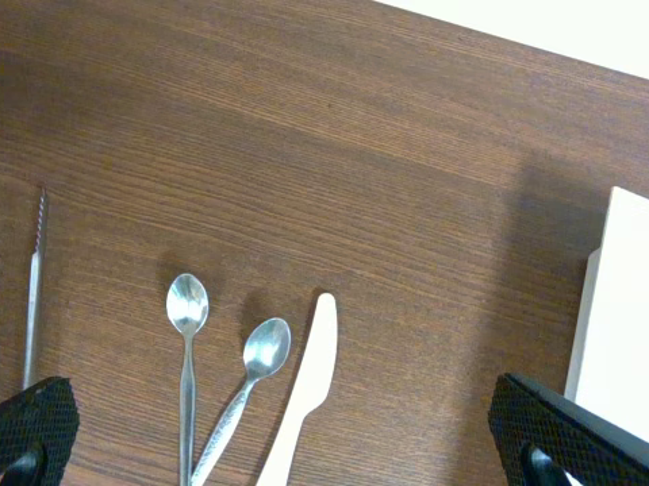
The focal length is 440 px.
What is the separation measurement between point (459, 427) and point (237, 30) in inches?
13.93

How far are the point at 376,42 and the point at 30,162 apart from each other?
297 mm

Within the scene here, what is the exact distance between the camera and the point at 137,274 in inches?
11.61

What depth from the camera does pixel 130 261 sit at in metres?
0.297

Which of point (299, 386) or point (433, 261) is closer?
point (299, 386)

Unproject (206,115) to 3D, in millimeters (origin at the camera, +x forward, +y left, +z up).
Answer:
(339, 94, 100)

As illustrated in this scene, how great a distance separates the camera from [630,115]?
415 mm

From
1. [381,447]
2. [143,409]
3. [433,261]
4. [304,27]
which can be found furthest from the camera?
[304,27]

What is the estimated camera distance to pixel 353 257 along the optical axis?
1.076ft

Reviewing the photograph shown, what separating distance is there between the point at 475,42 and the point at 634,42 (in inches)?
5.12

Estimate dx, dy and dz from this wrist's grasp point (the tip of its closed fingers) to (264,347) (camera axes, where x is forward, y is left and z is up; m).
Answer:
(0.187, 0.030, -0.034)

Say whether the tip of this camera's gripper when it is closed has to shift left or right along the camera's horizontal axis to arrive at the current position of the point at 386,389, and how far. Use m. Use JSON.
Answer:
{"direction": "right", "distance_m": 0.051}

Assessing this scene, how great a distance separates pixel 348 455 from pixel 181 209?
0.671 feet

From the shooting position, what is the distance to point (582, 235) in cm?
36.9

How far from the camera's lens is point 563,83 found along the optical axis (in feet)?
1.351

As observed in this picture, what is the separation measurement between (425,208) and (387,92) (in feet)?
0.348

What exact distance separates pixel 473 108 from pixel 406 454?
0.281 m

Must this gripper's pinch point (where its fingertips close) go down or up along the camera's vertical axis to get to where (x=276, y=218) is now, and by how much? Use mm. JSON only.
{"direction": "up", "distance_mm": 52}

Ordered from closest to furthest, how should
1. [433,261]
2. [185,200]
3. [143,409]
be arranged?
[143,409] → [185,200] → [433,261]

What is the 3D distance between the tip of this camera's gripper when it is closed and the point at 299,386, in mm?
209

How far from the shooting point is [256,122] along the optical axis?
0.345 meters

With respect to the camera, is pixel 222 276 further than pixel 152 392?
Yes

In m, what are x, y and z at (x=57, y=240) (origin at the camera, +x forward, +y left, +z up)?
(0.291, 0.187, 0.001)

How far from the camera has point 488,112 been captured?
387 mm

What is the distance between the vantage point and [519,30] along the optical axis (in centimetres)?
40.6

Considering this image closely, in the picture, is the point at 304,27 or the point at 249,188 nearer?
the point at 249,188

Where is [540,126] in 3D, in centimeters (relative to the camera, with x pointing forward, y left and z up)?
(39.3, -18.4, 10.1)
